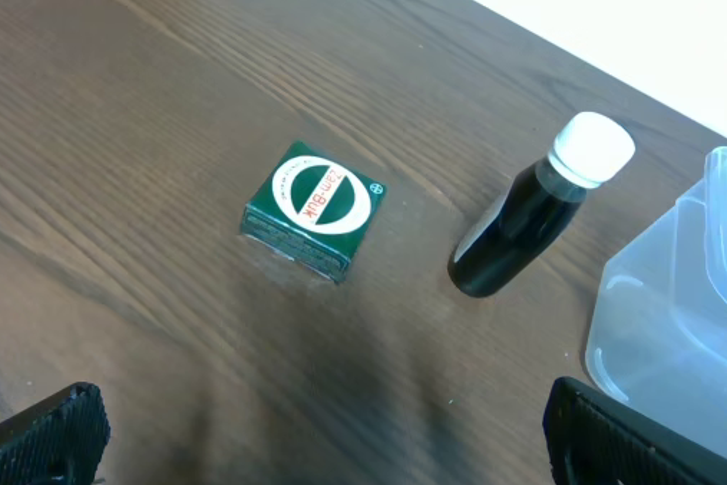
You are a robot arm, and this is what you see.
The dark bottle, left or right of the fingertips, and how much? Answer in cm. right by 10.6 centimeters
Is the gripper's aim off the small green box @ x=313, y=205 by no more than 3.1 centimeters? yes
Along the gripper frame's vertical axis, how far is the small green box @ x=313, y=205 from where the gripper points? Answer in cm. down by 2.1 centimeters
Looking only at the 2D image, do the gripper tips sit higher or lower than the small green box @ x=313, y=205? lower
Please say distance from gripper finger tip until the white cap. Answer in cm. 17.8 centimeters
